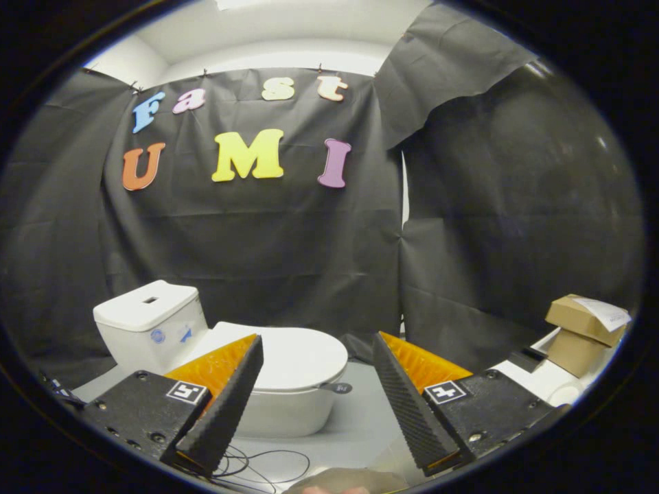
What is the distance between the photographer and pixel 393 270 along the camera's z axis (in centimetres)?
106.9

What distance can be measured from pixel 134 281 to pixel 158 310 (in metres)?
0.963

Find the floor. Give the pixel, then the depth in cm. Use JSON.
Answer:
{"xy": [363, 412], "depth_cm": 62.8}

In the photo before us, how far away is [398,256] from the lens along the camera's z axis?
3.501 ft

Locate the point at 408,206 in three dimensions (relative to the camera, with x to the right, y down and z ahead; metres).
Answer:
(0.391, -0.229, 1.037)

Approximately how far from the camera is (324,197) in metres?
1.151

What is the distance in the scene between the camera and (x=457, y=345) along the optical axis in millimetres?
640

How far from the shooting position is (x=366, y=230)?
113.6 cm

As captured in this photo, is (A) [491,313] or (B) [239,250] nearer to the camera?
(A) [491,313]

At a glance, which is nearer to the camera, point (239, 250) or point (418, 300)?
point (418, 300)

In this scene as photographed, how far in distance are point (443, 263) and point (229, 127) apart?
4.413ft

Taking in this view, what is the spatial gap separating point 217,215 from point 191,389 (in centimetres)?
116.8

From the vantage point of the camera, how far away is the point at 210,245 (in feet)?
3.552

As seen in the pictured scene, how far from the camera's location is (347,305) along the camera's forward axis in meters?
1.202

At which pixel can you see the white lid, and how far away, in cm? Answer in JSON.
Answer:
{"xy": [301, 357], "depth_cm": 52.9}

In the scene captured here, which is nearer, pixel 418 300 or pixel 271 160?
pixel 418 300

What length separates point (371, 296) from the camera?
114.0cm

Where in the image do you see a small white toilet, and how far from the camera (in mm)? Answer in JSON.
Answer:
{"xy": [287, 405], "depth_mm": 388}

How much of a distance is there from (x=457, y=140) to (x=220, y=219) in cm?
119.3

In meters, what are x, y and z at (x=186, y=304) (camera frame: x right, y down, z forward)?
(-0.445, 0.204, 0.562)
